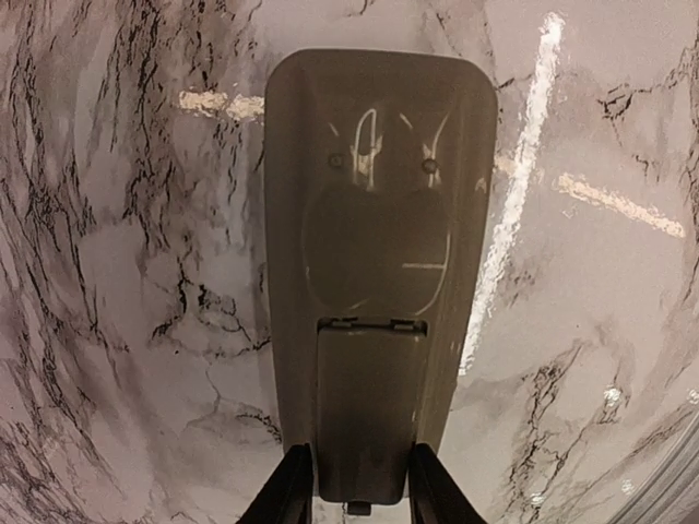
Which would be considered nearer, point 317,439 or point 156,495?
point 317,439

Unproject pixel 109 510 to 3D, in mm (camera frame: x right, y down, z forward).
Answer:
(-152, 149, 159)

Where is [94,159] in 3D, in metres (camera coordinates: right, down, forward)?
(-0.077, -0.032, 0.086)

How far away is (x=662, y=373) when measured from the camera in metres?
0.114

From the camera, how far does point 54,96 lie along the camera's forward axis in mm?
78

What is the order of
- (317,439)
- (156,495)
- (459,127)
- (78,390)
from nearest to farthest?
(459,127) < (317,439) < (78,390) < (156,495)

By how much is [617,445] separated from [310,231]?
0.554ft

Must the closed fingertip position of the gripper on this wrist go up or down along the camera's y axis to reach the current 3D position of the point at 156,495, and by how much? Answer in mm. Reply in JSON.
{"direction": "down", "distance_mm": 61}

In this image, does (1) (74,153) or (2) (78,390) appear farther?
(2) (78,390)

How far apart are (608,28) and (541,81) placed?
0.030m

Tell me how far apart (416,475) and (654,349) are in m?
0.107

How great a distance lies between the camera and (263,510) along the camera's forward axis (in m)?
0.061

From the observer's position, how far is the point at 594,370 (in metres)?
0.111

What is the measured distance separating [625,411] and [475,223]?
0.122 metres

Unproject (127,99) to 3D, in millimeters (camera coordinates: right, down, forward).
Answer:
(-63, -46, 80)

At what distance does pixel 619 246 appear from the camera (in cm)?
9.4

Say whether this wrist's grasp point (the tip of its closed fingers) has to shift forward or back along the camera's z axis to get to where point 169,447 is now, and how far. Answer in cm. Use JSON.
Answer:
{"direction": "forward", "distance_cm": 3.5}

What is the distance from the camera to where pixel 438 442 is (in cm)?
9.7

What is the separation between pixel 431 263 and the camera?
0.072 meters

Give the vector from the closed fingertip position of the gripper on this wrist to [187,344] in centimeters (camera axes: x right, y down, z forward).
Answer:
(-5.5, -2.9, 1.5)

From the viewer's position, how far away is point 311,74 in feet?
0.207

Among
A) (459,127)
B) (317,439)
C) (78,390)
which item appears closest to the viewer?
(459,127)

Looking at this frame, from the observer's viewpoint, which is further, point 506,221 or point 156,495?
point 156,495

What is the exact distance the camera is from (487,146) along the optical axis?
2.76 inches

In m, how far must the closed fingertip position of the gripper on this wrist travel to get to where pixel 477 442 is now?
0.055

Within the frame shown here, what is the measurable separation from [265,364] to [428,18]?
10.7 centimetres

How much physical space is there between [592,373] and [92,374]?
0.190 m
